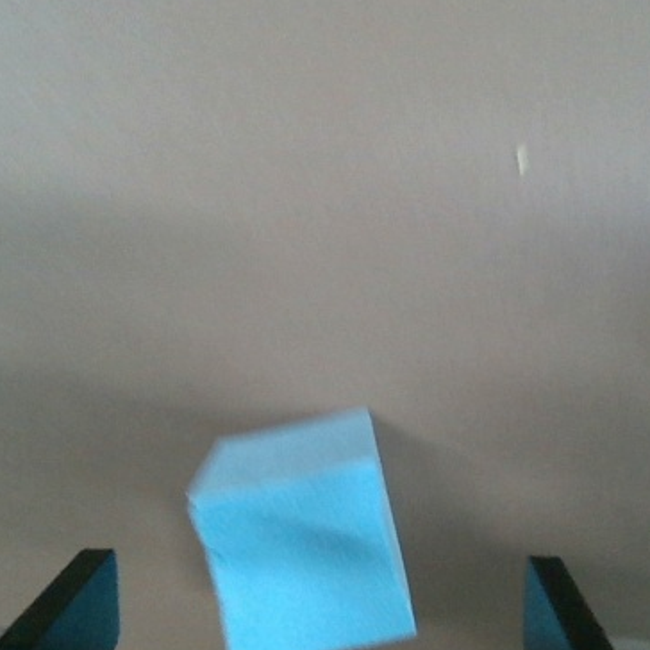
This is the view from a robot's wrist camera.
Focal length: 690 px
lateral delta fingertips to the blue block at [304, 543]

left 8 mm

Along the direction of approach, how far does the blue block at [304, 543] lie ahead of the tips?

38 mm

